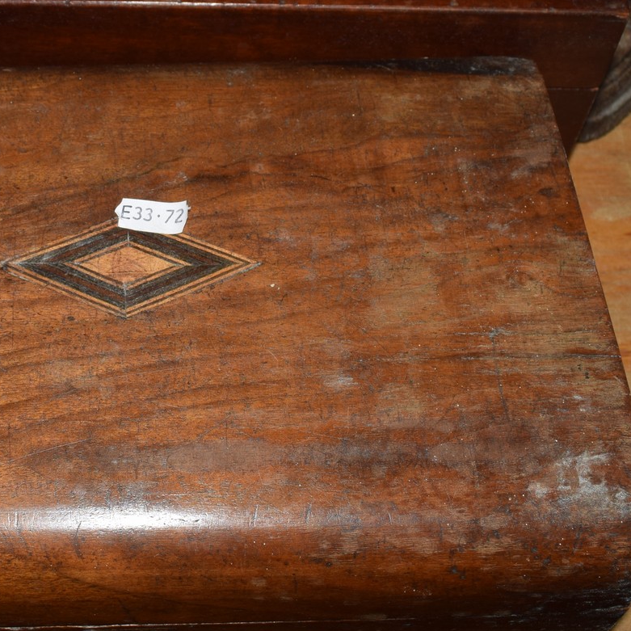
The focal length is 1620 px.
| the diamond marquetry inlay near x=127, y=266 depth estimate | 49.9 centimeters |
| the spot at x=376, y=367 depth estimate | 48.0 centimeters |
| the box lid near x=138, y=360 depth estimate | 48.4 centimeters |
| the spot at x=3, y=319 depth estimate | 49.2 centimeters |
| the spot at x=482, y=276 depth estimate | 49.6 centimeters |
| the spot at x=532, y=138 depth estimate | 52.3 centimeters |
